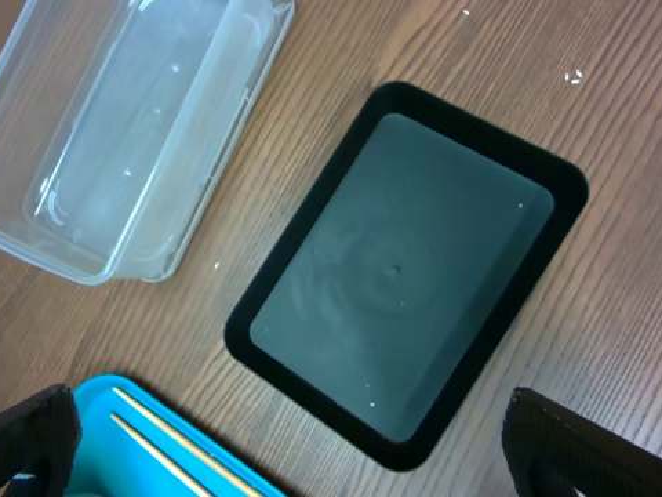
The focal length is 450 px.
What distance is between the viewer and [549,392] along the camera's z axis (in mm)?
370

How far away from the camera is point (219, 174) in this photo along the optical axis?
42.6 cm

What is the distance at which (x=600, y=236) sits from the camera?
0.382m

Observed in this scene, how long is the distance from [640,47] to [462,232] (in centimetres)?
21.4

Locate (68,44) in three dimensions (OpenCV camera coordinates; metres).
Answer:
(-0.263, -0.204, 0.420)

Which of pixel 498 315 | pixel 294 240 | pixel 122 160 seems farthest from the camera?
pixel 122 160

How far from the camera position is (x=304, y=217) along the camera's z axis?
40.8cm

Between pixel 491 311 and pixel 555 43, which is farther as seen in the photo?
pixel 555 43

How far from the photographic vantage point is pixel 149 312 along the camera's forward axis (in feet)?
1.368

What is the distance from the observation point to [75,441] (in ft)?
0.301

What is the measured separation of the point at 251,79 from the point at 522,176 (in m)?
0.261

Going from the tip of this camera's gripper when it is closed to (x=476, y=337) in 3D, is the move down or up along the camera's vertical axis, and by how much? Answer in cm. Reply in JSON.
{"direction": "down", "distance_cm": 3.8}

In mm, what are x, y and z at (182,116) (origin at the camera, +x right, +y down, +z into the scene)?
(-113, -101, 331)

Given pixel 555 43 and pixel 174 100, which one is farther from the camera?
pixel 174 100

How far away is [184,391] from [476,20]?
43.4cm

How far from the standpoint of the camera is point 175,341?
1.346 feet

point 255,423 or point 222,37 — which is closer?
point 222,37

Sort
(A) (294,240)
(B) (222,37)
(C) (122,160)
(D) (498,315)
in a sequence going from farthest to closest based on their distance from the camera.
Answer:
(C) (122,160)
(A) (294,240)
(D) (498,315)
(B) (222,37)

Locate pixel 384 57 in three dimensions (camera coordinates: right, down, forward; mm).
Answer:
(49, -180, 425)

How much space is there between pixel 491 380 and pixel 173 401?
0.280 meters

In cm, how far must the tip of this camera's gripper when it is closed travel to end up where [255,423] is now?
32.6

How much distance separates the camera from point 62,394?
0.283 ft

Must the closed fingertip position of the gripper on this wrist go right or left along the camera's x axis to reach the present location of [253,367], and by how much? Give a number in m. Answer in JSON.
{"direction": "left", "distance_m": 0.061}

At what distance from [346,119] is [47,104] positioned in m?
0.300

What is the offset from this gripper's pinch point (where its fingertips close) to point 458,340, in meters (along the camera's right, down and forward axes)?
(0.114, 0.041, 0.287)

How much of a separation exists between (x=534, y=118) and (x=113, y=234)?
405 mm

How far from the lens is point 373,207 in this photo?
404 millimetres
